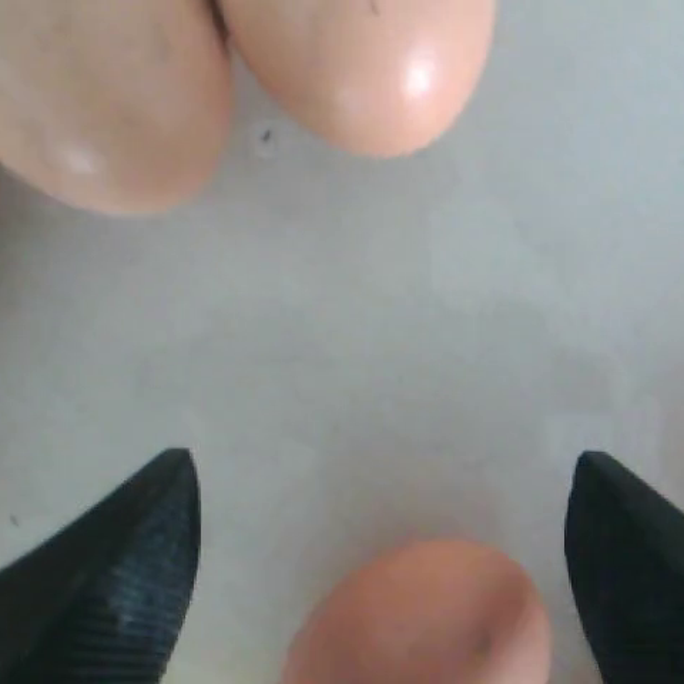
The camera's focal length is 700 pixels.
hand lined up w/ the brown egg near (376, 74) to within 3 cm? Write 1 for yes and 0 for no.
0
